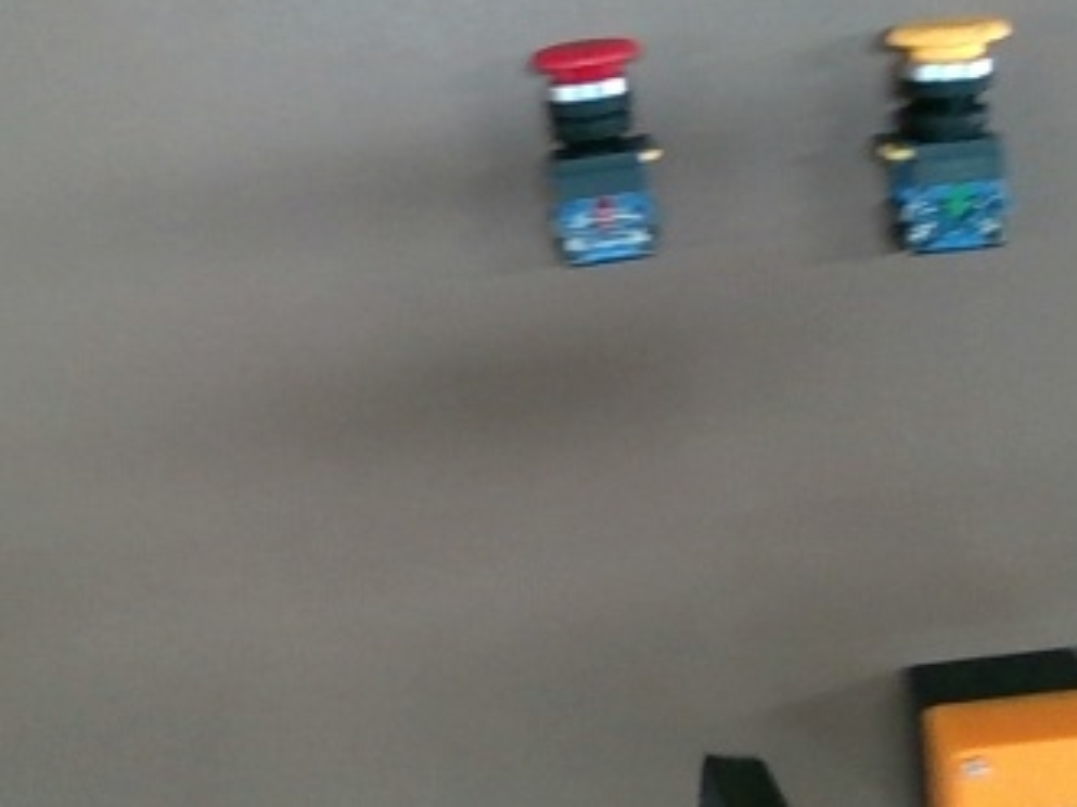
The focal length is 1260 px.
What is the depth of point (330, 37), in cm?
46.8
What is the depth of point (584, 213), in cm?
45.1
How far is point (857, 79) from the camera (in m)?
0.459
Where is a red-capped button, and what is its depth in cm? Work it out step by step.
Location: (580, 63)
Opposite edges: (531, 61), (632, 61)
Size in the image = 632 − 531 = 101 px
Real size ≈ 3.5 cm
Distance = focal length × real size ÷ size in the image = 1260 × 3.5 ÷ 101 = 43.7 cm
